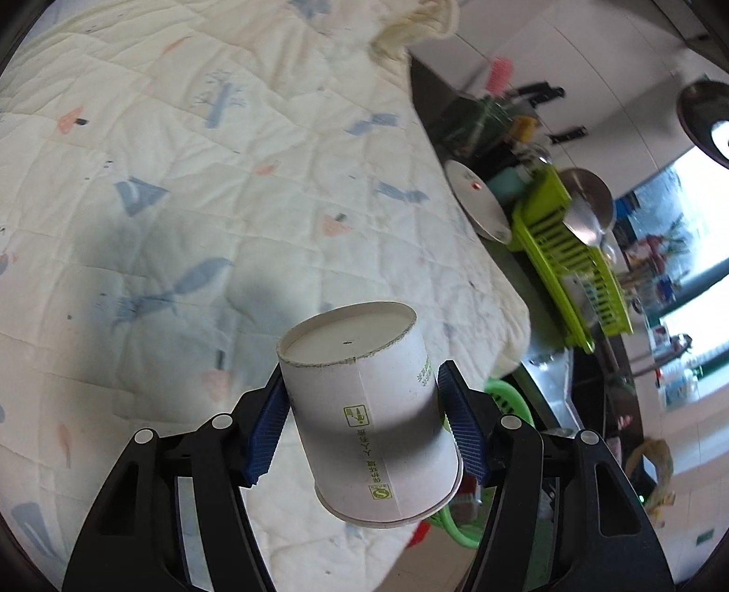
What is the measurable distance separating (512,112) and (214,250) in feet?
2.587

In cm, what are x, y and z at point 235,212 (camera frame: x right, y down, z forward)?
(-10.8, -6.9, 21.7)

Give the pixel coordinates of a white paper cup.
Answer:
(369, 409)

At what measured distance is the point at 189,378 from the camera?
0.152m

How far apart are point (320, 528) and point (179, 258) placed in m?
0.219

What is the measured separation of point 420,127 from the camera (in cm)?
37.1

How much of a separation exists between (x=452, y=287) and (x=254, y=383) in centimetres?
25.5

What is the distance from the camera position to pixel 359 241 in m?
0.281

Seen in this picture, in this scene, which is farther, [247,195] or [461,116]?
[461,116]

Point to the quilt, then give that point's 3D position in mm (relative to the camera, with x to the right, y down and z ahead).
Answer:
[179,176], at (-159, -101, 193)

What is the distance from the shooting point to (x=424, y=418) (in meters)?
0.095

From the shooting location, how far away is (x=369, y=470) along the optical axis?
89 mm

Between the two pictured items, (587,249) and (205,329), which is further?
(587,249)

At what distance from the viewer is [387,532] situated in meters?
0.175

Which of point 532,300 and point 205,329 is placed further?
point 532,300

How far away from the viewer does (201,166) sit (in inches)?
8.19

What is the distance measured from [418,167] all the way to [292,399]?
14.22 inches

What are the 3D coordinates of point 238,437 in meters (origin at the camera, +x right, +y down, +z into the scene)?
(-0.037, 0.042, 0.072)

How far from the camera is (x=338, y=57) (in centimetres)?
23.6
